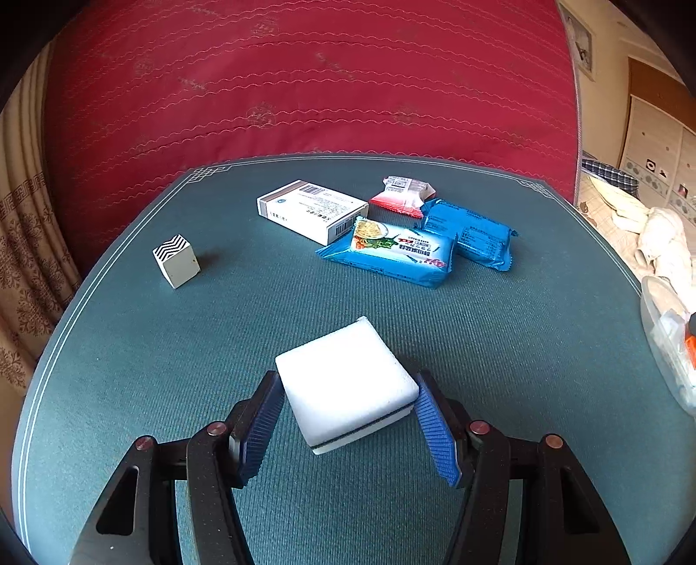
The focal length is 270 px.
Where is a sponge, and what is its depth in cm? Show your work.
Position in the image: (344, 383)
Edges: (291, 409), (398, 360)
Apparent span = √((398 − 291)² + (409 − 360)²) = 118 px
Physical span ≈ 4.9 cm
Depth = focal length × physical span ÷ apparent span = 270 × 4.9 ÷ 118 = 11.2 cm
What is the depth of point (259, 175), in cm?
36.5
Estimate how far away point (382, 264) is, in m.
0.200
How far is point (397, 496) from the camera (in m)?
0.104
